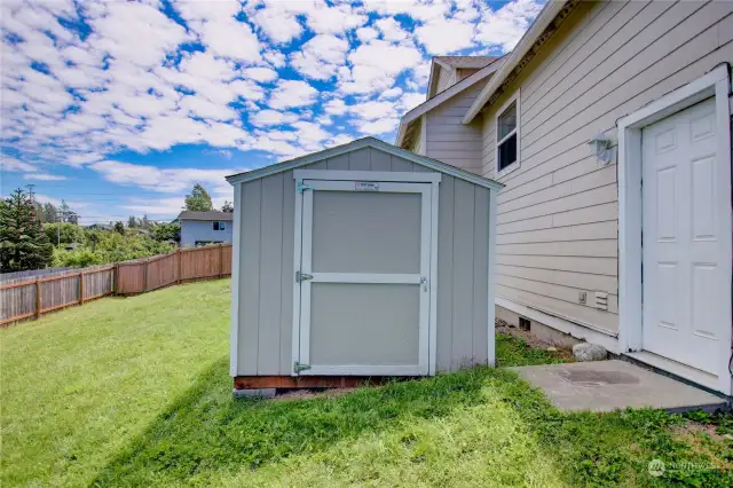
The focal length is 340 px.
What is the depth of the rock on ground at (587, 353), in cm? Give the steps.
Endpoints: (572, 353), (607, 350)
Physical size ≈ 35.7 cm
Size in the image = sqrt((607 - 572)^2 + (353 - 350)^2) = 35 px
Depth = focal length * physical size / size in the image = 340 * 35.7 / 35 = 346.8 cm
